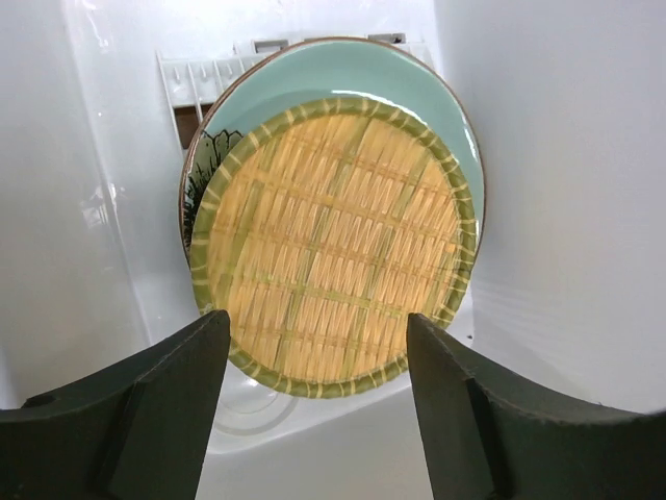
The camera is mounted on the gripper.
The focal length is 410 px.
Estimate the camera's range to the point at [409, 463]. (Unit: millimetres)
Estimated at 245mm.

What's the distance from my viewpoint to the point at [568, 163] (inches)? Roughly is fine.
That's 9in.

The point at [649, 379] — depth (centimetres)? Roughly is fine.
It's 21cm away.

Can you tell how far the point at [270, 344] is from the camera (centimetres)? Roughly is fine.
Looks like 24cm.

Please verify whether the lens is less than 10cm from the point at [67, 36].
nope

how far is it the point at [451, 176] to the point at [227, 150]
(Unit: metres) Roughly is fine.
Just about 0.14m.

